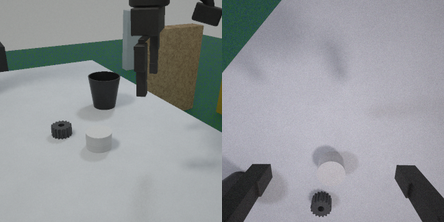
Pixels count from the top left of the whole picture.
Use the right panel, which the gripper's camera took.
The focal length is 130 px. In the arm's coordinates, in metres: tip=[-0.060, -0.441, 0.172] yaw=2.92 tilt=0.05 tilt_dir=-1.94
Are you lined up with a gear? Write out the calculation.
Gear: pixel (322, 201)
Going straight down, the gripper lands at: (333, 120)
Error right in the picture ≈ -0.020 m
Error up in the picture ≈ -0.164 m
Picture right, in the arm's axes = (cos(yaw), sin(yaw)) = (cos(2.92), sin(2.92)) = (-0.976, 0.220)
Picture up, in the arm's axes = (-sin(yaw), cos(yaw)) = (-0.220, -0.976)
Move = error right × picture right + error up × picture up = -0.020 × (-0.976, 0.220) + (-0.164) × (-0.220, -0.976) = (0.056, 0.156) m
New position = tip + move = (-0.060, -0.441) + (0.056, 0.156) = (-0.004, -0.285) m
Distance to move = √(0.056² + 0.156²) = 0.166 m
Lined up (within 0.02 m)? 0.166 ≥ 0.02, so no
